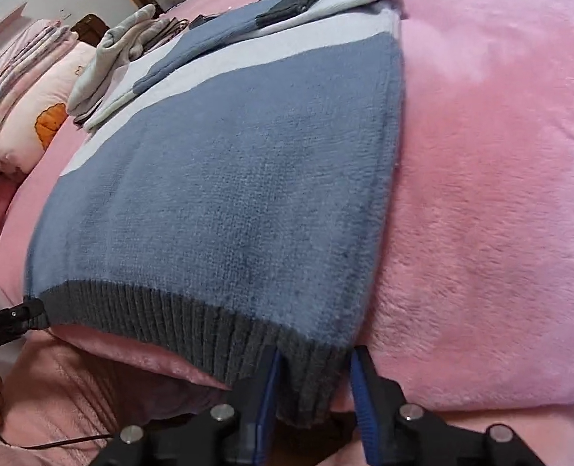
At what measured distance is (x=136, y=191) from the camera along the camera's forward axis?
18.5 cm

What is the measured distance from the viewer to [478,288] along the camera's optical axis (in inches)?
3.48

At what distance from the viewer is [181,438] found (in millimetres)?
61

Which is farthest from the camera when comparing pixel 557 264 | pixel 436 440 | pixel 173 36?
pixel 173 36

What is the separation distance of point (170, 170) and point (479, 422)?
0.205 metres

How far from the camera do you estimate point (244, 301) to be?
0.129 m

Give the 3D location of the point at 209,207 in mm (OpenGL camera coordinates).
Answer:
(-37, 13, -145)

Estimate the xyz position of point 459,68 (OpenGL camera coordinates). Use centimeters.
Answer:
(8.9, 9.4, -12.8)

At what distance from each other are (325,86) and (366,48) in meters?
0.042

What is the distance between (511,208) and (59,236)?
1.146 ft

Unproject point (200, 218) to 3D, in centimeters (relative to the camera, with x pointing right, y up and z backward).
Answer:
(-4.2, 0.8, -14.5)

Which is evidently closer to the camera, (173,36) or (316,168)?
(316,168)

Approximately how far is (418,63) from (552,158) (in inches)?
3.57

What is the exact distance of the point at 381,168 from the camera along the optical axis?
0.111 m

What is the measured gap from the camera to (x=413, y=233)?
10.7 centimetres

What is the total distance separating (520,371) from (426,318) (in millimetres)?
42

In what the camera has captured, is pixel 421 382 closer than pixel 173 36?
Yes

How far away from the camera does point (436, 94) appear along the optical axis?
0.409ft

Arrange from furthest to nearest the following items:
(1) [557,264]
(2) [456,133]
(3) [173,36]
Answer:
(3) [173,36]
(2) [456,133]
(1) [557,264]

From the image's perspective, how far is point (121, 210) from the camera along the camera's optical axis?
0.610ft

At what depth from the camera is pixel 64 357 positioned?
0.305m

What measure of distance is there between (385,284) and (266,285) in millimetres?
48

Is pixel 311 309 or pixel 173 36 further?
pixel 173 36
